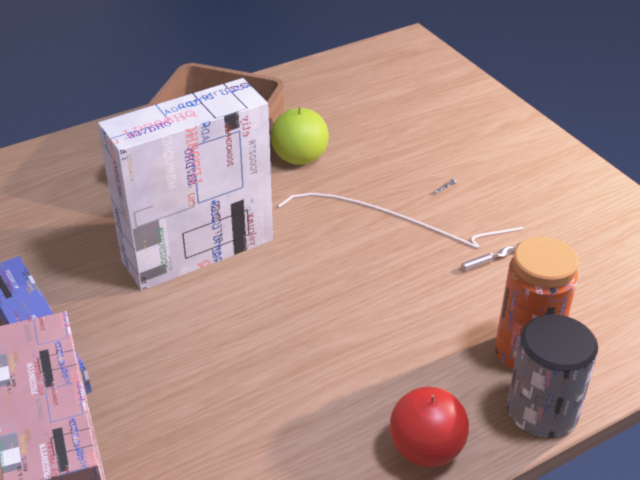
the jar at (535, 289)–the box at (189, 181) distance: 39.4 centimeters
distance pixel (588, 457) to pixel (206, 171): 123.3 centimeters
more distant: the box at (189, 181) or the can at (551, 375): the box
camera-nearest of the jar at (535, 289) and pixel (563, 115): the jar at (535, 289)
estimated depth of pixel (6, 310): 106.5 centimeters
